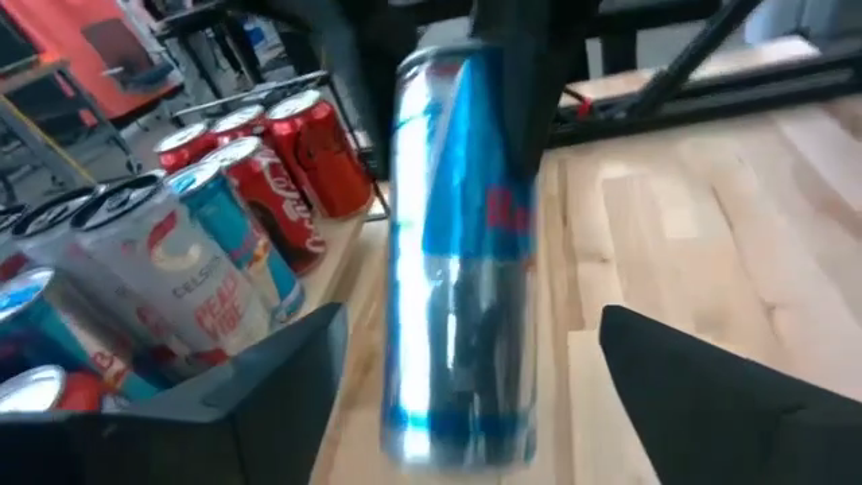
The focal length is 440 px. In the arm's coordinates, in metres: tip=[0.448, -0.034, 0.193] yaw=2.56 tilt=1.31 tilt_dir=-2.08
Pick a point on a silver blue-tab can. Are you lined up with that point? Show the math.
Silver blue-tab can: pixel (459, 390)
Spot straight below the gripper: (496, 390)
Gap right in the picture: about -0.010 m
Gap up in the picture: about -0.001 m
Picture right, in the arm's axes = (cos(yaw), sin(yaw)) = (cos(2.56), sin(2.56)) = (-0.836, 0.549)
Picture up, in the arm's axes = (-sin(yaw), cos(yaw)) = (-0.549, -0.836)
Move = gap right * picture right + gap up * picture up = -0.010 * (-0.836, 0.549) + (-0.001) * (-0.549, -0.836) = (0.009, -0.005) m
New position = tip + move = (0.448, -0.034) + (0.009, -0.005) = (0.457, -0.039) m
Distance to move = sqrt(0.009^2 + (-0.005)^2) = 0.010 m
Lined up (within 0.02 m)? 0.010 < 0.02, so yes
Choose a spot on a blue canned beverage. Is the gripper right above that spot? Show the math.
Blue canned beverage: pixel (198, 182)
Spot straight below the gripper: (496, 390)
Gap right in the picture: about -0.183 m
Gap up in the picture: about 0.191 m
Picture right, in the arm's axes = (cos(yaw), sin(yaw)) = (cos(2.56), sin(2.56)) = (-0.836, 0.549)
Picture up, in the arm's axes = (-sin(yaw), cos(yaw)) = (-0.549, -0.836)
Move = gap right * picture right + gap up * picture up = -0.183 * (-0.836, 0.549) + 0.191 * (-0.549, -0.836) = (0.048, -0.260) m
New position = tip + move = (0.448, -0.034) + (0.048, -0.260) = (0.496, -0.294) m
Distance to move = sqrt(0.048^2 + (-0.260)^2) = 0.264 m
Lined up (within 0.02 m)? 0.264 >= 0.02, so no
